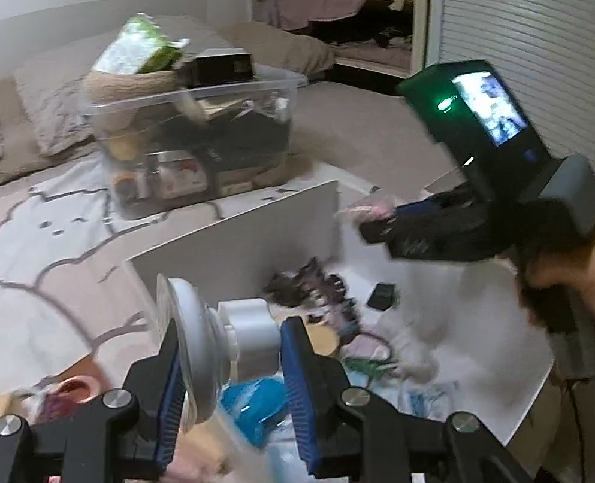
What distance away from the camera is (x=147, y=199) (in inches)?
22.47

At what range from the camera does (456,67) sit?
176 millimetres

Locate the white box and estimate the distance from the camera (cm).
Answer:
[236, 232], 37.4 cm

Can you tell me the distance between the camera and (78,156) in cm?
77.8

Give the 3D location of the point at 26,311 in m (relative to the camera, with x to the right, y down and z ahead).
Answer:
(-0.343, 0.094, 0.372)

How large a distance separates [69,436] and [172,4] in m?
1.51

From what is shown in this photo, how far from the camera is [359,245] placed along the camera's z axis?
17.81 inches

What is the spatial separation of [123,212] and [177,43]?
29.6 centimetres

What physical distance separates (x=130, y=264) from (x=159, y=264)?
3.5 cm

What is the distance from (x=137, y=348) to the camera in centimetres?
35.7

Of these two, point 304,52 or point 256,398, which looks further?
point 304,52

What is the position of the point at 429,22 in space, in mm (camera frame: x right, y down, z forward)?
(439, -664, 946)

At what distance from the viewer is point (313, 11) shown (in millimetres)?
1193

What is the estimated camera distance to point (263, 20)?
54.91 inches

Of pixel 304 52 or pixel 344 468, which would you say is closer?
pixel 344 468

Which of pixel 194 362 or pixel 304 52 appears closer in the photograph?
pixel 194 362

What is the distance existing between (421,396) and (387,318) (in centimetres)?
8.8

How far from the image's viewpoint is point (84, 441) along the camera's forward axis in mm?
57
